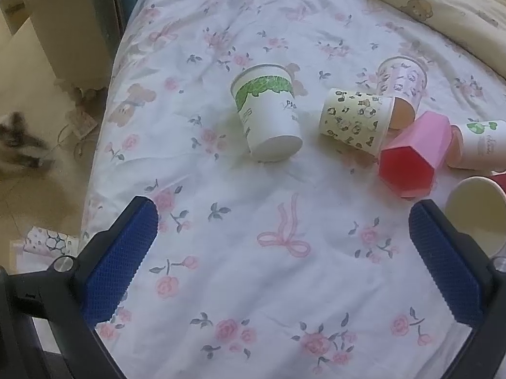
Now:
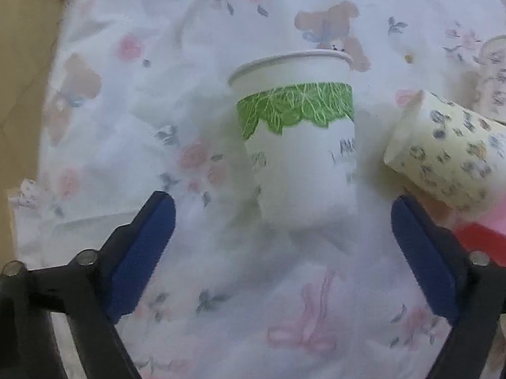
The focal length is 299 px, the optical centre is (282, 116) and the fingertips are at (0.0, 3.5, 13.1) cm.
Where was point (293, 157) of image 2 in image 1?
[264, 106]
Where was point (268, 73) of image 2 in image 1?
[250, 74]
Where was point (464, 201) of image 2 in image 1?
[368, 135]
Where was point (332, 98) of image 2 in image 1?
[280, 82]
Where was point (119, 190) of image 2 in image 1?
[165, 145]
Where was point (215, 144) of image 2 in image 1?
[221, 131]
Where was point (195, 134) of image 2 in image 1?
[210, 125]
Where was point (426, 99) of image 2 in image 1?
[333, 89]
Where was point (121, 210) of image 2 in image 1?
[164, 156]
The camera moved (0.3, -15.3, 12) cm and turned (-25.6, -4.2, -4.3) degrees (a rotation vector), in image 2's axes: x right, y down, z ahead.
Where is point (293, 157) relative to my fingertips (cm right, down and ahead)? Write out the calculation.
Match in image 1: (264, 106)
Lens distortion: small
With the camera's turn undone = (264, 106) rotated by (25.6, 4.2, 4.3) degrees = (292, -40)
Parallax in y = -40 - 157 = -197 px
Pixels from centre = -40 - 116 = -156 px
Depth = (focal length * move down - pixels from centre * move ahead) / parallax = (299 * (-15.3) - (-156) * 12) / (-197) = (-4574.7 - (-1872)) / (-197) = -2702.7 / (-197) = 13.7 cm
Right of the camera = (x - centre x) * depth / focal length = (293 - 282) * 13.7 / 299 = 0.5 cm
Down from the camera = (y - centre y) * depth / focal length = (157 - 116) * 13.7 / 299 = 1.9 cm
From the fingertips = (right, down, depth) - fingertips = (0.5, 1.9, 13.7) - (0.0, 3.5, 13.1) = (0.5, -1.6, 0.6) cm
If I closed now, would that point be between the fingertips? maybe
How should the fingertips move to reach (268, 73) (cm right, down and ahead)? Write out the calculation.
Match in image 1: (250, 74)
Lens distortion: small
With the camera's turn undone = (250, 74) rotated by (25.6, 4.2, 4.3) degrees = (278, -84)
Parallax in y = -84 - 73 = -157 px
Pixels from centre = -84 - 116 = -200 px
Depth = (focal length * move down - pixels from centre * move ahead) / parallax = (299 * (-15.3) - (-200) * 12) / (-157) = (-4574.7 - (-2400)) / (-157) = -2174.7 / (-157) = 13.9 cm
Right of the camera = (x - centre x) * depth / focal length = (268 - 282) * 13.9 / 299 = -0.7 cm
Down from the camera = (y - centre y) * depth / focal length = (73 - 116) * 13.9 / 299 = -2.0 cm
From the fingertips = (right, down, depth) - fingertips = (-0.7, -2.0, 13.9) - (0.0, 3.5, 13.1) = (-0.7, -5.5, 0.8) cm
If I closed now, would that point be between the fingertips? no
